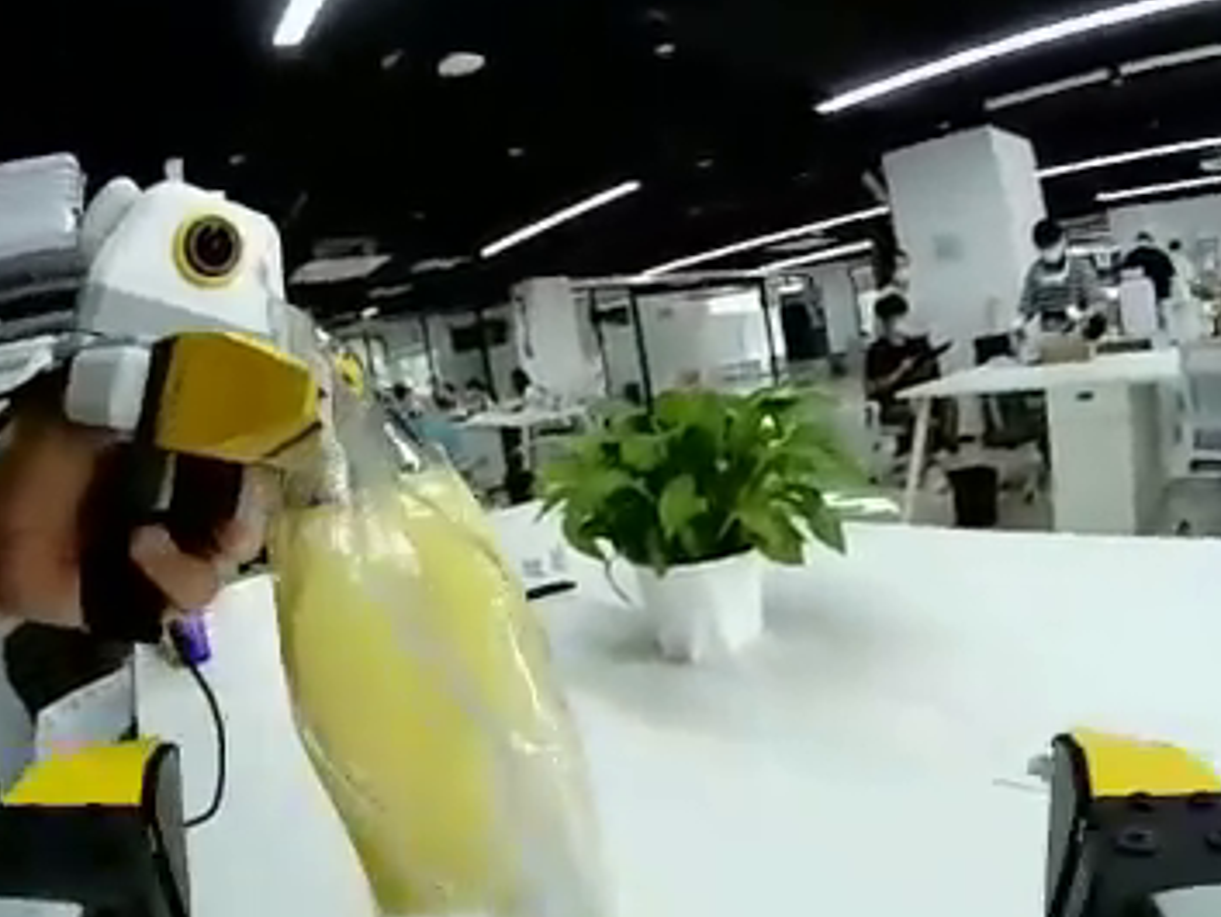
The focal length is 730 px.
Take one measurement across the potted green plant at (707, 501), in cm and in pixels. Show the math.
True size ≈ 27.7 cm
Opposite edges: (632, 567), (814, 408)
Size in the image = √((814 − 632)² + (567 − 408)²) = 242 px
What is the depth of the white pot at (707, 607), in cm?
84.8
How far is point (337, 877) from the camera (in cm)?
48.2
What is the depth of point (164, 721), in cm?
80.7
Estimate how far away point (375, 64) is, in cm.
302.9
